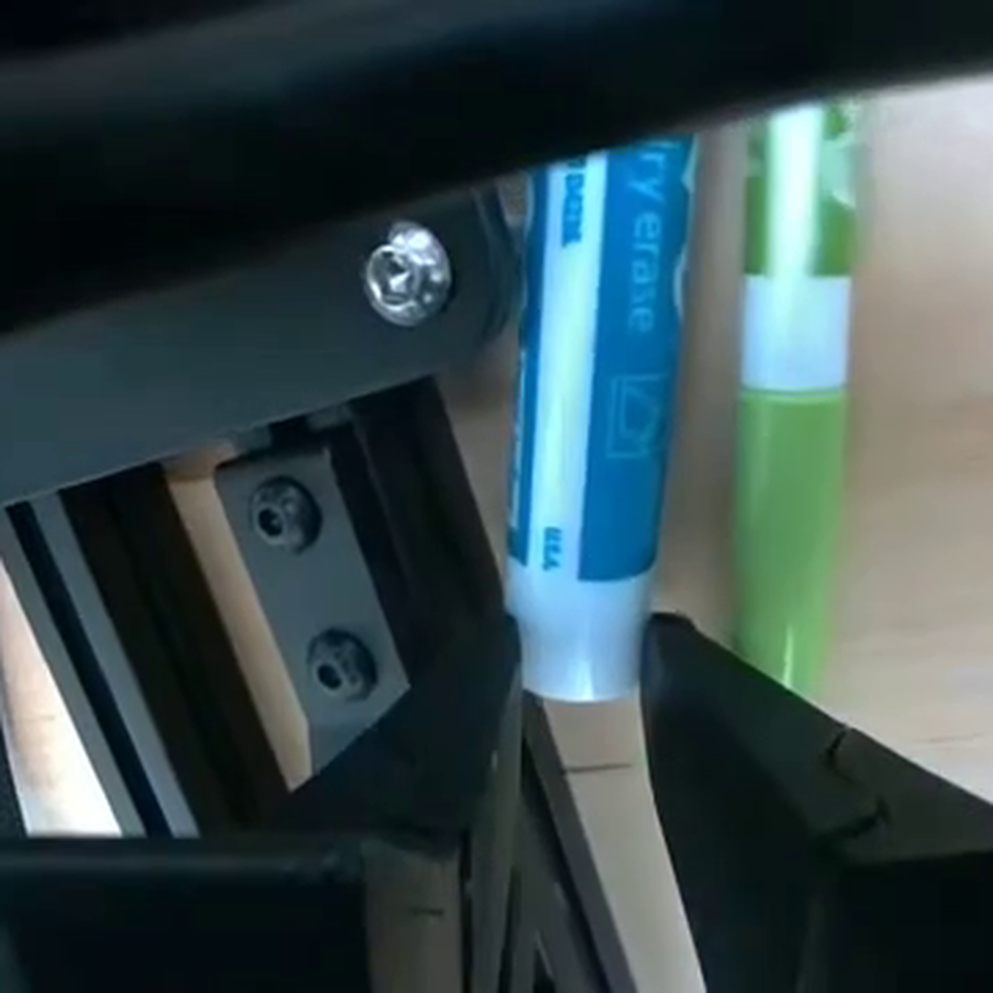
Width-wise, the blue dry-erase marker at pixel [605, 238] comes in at 16 millimetres.
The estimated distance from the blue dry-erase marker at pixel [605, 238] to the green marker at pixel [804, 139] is 21 millimetres.
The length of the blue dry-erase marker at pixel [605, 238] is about 58 millimetres.
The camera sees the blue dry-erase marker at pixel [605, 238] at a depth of 85 millimetres.
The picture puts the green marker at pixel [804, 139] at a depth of 85 millimetres.
